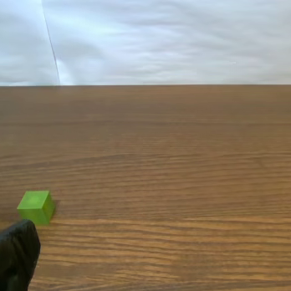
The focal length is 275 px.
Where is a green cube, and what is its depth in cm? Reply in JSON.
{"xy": [36, 207], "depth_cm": 28.7}
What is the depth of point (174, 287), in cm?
24.3
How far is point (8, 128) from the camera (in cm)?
46.8
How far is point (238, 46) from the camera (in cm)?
57.0
